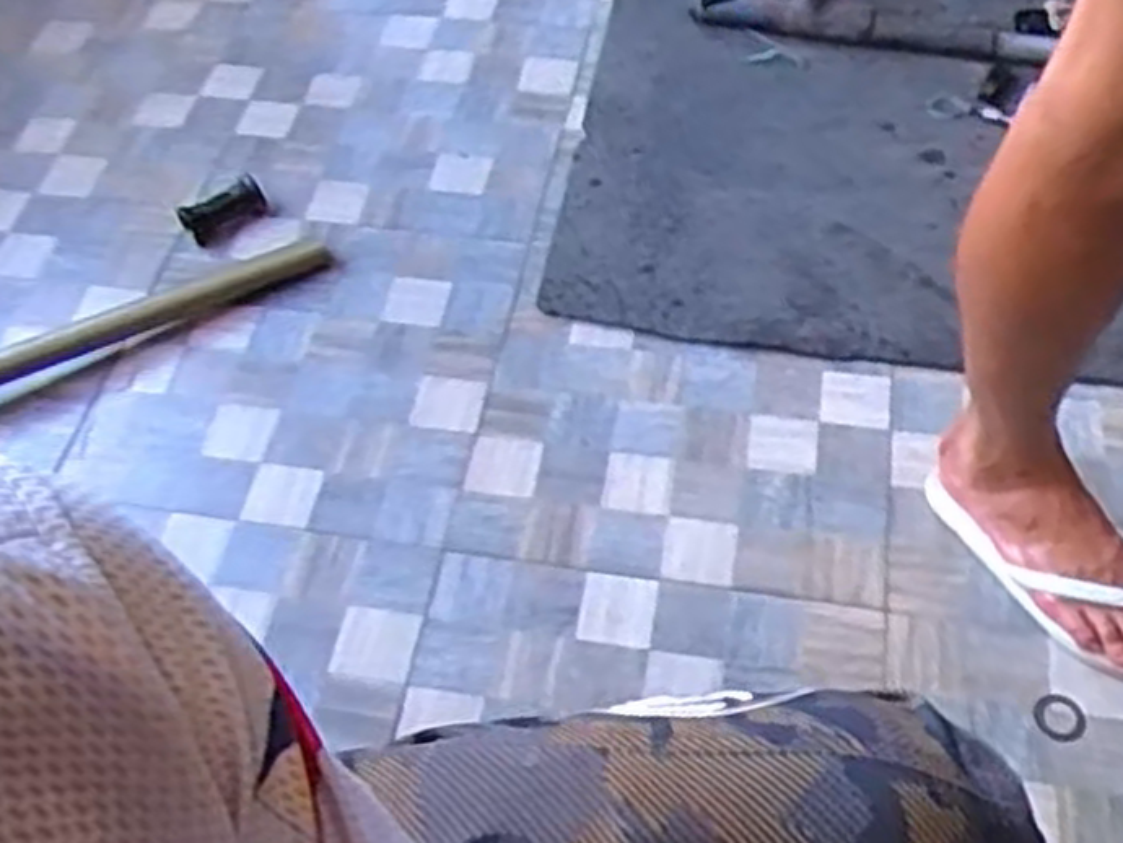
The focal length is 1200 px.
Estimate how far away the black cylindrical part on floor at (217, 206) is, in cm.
134.5
